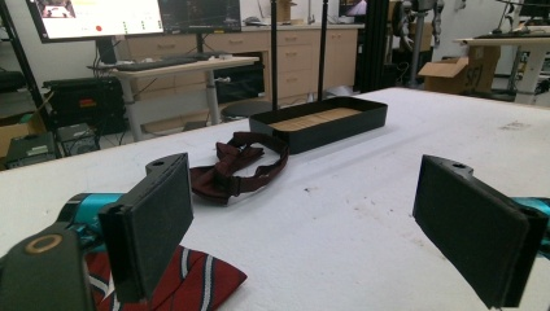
Q: Where along the depth axis is the point at x=496, y=147, counting from the camera (feet)? Number only.
A: 1.1
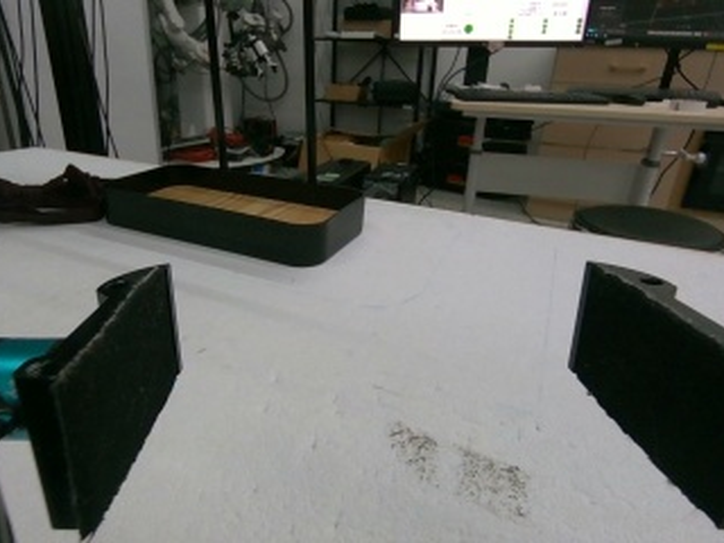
Q: Where along the depth axis is the point at x=446, y=403, counting from the camera (feet)? Number only.
A: 0.7
